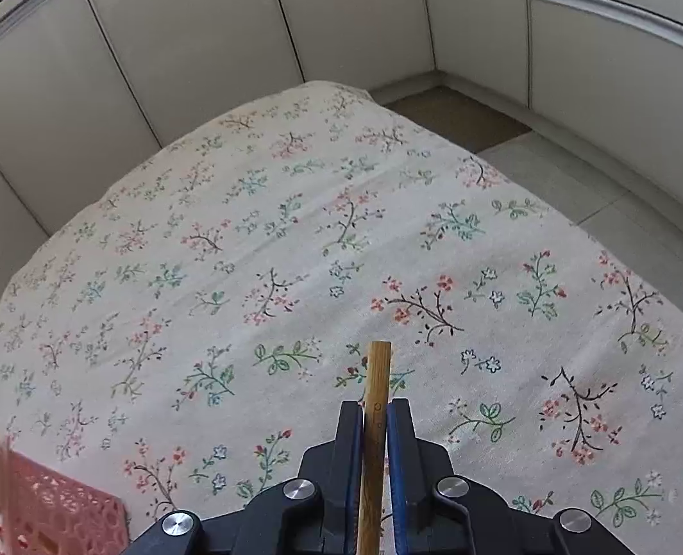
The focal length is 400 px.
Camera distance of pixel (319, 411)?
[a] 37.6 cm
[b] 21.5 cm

b

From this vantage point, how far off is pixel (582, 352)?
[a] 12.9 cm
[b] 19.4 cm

b

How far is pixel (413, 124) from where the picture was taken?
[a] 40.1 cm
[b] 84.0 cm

a

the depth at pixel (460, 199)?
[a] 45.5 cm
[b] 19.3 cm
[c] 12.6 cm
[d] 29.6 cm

d

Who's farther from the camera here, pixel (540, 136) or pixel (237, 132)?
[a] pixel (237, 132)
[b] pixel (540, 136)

b

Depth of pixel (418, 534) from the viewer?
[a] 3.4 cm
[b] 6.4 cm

b

